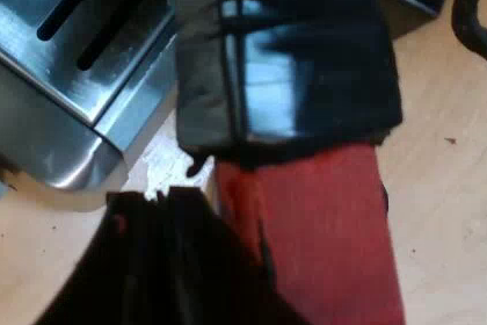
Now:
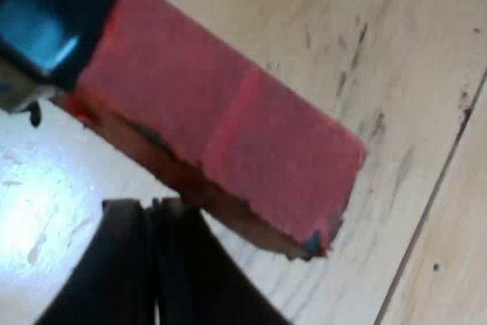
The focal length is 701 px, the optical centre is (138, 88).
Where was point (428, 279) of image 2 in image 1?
out of view
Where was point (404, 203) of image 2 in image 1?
out of view
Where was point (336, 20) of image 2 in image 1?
out of view
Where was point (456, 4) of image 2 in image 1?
out of view
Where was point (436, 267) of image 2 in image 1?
out of view
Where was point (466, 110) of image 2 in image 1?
out of view
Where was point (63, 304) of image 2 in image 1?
on the gripper
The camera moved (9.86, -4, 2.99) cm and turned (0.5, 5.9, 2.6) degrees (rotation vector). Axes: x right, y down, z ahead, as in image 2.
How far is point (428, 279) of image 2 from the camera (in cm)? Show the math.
Same point in image 1: out of view, so can't triangulate
Estimated depth ≈ 33.7 cm
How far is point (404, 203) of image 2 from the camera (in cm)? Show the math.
Same point in image 1: out of view, so can't triangulate
Estimated depth ≈ 34.1 cm
